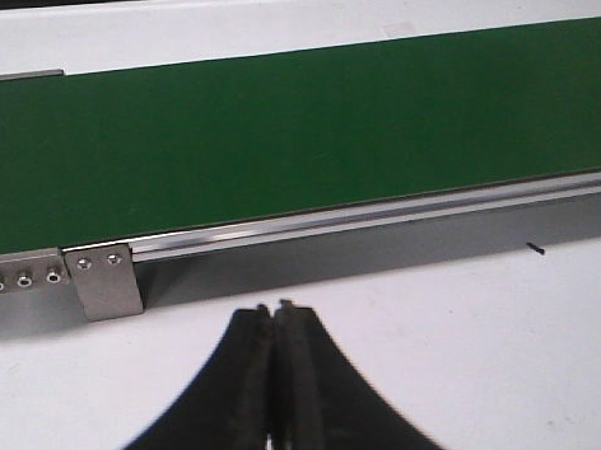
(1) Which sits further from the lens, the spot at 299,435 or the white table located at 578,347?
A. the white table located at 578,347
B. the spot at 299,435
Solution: A. the white table located at 578,347
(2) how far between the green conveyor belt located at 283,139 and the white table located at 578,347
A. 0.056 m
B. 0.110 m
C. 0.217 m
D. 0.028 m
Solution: C. 0.217 m
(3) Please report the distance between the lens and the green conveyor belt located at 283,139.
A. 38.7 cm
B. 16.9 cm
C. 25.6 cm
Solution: A. 38.7 cm
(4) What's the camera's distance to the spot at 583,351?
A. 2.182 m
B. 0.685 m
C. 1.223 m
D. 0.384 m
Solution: D. 0.384 m
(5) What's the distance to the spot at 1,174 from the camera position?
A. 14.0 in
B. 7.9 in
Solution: A. 14.0 in
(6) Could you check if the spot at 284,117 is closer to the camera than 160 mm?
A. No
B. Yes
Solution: A. No
